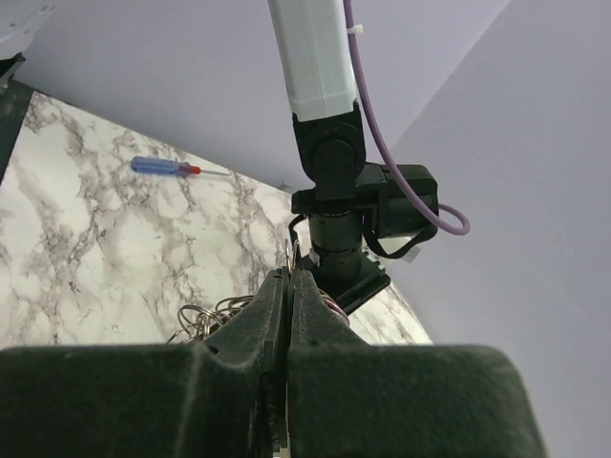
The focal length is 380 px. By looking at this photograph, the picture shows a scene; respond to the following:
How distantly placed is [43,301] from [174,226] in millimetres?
205

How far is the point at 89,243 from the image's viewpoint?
40.1 cm

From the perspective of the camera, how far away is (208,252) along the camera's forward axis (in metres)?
0.52

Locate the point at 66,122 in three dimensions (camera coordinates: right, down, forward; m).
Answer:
(-0.351, -0.158, 0.537)

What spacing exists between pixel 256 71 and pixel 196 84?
11.5 centimetres

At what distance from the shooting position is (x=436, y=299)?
2.523ft

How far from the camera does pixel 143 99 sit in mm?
664

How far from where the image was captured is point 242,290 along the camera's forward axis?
0.50 m

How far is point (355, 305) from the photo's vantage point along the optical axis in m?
0.43

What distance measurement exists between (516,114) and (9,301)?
2.729ft

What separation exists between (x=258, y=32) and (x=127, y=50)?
0.22m

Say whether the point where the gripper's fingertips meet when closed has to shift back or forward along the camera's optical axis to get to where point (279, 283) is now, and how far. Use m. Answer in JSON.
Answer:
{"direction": "back", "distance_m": 0.025}

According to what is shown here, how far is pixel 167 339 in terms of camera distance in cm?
37.6

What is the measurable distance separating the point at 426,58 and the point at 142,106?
599 millimetres

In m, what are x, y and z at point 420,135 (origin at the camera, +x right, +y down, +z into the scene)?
(0.270, -0.233, 0.899)

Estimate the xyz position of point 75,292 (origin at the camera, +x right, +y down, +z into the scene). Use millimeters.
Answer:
(-219, 57, 349)

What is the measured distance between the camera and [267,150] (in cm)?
82.8

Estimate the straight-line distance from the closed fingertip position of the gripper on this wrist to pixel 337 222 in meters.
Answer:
0.21

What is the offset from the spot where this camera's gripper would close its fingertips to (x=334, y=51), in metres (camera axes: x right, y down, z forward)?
(0.026, -0.158, 0.136)

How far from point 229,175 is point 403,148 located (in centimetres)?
44.6

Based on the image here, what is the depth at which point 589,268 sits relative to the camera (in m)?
0.58

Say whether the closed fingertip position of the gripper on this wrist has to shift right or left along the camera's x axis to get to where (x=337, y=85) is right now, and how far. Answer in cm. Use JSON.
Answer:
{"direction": "right", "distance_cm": 2.9}

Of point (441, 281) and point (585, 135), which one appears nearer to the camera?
point (585, 135)

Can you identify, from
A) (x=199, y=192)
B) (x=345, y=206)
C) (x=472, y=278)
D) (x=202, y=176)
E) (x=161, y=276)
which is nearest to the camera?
(x=345, y=206)

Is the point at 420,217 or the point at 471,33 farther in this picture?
the point at 471,33

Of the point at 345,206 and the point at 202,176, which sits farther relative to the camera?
the point at 202,176

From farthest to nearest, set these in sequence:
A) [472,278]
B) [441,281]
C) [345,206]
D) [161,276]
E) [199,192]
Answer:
[441,281]
[472,278]
[199,192]
[161,276]
[345,206]
